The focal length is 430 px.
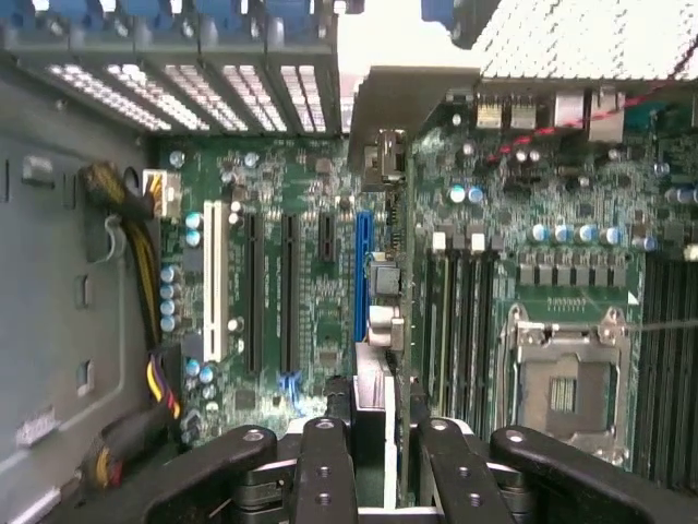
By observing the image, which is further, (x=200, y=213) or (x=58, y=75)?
(x=200, y=213)

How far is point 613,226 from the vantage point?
240 millimetres

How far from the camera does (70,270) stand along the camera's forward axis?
178 millimetres

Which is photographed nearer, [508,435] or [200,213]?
[508,435]

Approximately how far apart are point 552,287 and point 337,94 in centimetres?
16.1

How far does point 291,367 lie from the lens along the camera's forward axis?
24.4cm

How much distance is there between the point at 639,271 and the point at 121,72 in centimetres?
27.1

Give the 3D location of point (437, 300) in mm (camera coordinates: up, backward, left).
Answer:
(-19, -241, -50)

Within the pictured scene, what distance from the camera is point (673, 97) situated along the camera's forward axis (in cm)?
21.7

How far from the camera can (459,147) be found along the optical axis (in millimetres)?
238

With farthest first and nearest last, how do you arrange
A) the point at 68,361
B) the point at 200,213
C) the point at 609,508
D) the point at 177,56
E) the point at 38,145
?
the point at 200,213, the point at 68,361, the point at 38,145, the point at 177,56, the point at 609,508

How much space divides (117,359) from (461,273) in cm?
18.6

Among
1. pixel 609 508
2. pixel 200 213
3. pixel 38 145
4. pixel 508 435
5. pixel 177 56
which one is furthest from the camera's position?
pixel 200 213

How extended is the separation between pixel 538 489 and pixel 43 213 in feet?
0.608

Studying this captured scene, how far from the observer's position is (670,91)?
20.9 cm

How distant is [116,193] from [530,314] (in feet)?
0.714

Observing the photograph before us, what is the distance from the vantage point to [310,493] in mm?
77

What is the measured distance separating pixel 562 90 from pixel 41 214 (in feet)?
0.773

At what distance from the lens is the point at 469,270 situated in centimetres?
23.8

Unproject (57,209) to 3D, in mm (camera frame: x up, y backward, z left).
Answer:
(23, -168, 115)

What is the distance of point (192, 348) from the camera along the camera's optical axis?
24.1cm

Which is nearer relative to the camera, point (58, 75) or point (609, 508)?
point (609, 508)

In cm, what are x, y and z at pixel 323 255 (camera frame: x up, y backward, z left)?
(0.6, -23.9, 1.4)
